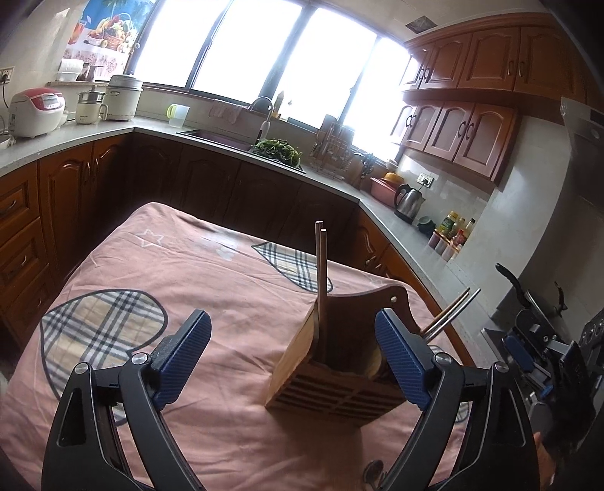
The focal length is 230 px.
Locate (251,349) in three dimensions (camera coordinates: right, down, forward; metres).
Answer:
(-0.053, 0.140, 0.295)

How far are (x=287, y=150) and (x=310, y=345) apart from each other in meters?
1.40

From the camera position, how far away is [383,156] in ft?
6.24

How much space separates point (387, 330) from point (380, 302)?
0.427ft

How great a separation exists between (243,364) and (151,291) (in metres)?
0.17

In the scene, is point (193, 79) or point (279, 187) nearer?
point (279, 187)

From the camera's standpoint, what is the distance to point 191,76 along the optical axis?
143.4 cm

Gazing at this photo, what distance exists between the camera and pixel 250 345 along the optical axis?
0.30 m

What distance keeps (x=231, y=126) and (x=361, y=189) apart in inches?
43.45

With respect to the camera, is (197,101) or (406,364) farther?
(197,101)

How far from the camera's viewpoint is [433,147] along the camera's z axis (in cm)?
112.0

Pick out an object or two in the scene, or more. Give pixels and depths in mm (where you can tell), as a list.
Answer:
- pink tablecloth (196,280): 364 mm
- kettle (410,202): 1373 mm
- wooden utensil holder (332,363)
- sink (215,138)
- spoon (374,472)

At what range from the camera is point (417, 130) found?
51.30 inches

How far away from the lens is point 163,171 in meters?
1.15

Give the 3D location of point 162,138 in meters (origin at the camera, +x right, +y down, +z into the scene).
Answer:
(-0.716, -0.611, 1.052)

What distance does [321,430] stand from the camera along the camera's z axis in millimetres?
222

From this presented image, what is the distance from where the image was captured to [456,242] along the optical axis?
1008mm

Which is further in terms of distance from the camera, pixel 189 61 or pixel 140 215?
pixel 189 61
